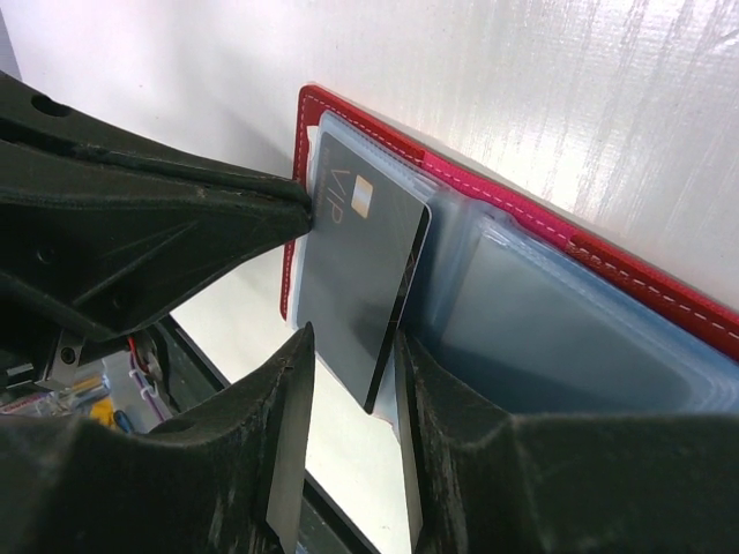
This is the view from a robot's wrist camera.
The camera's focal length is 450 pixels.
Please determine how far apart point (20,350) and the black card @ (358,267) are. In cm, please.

10.9 centimetres

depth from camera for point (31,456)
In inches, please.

1.3 inches

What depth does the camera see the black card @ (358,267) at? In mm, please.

146 millimetres

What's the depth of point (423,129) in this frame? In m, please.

0.121 metres

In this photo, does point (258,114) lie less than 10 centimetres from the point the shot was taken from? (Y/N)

N

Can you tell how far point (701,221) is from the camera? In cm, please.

8.2 centimetres

